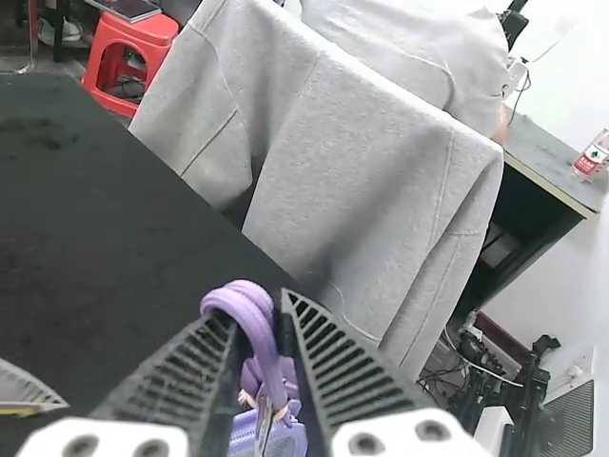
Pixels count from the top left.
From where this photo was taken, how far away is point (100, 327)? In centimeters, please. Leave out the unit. 39
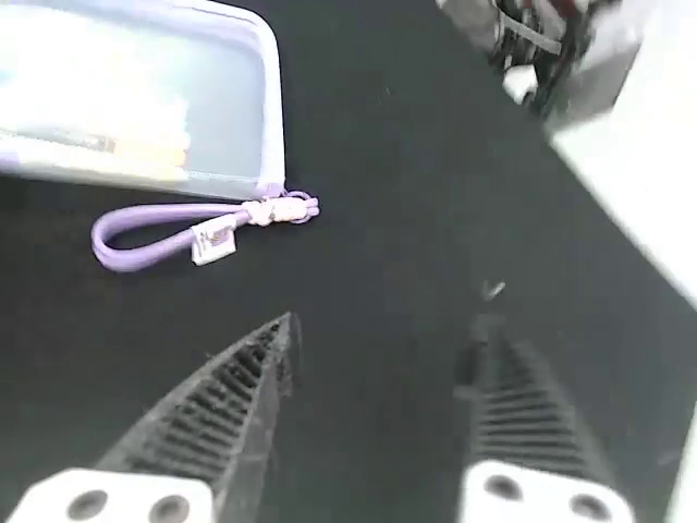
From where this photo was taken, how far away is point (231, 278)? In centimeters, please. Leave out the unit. 32
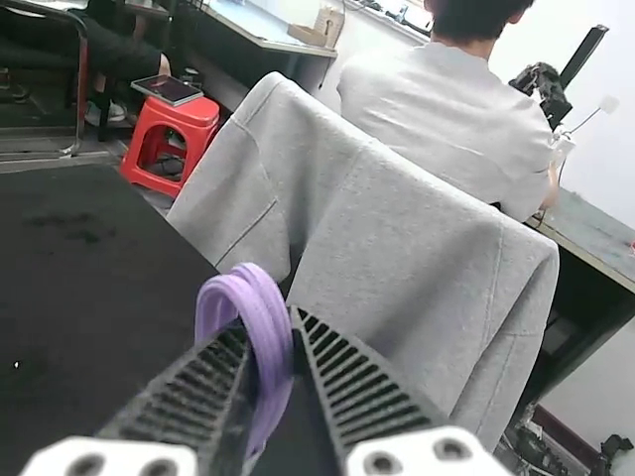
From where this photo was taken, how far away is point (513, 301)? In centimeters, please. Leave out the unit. 55
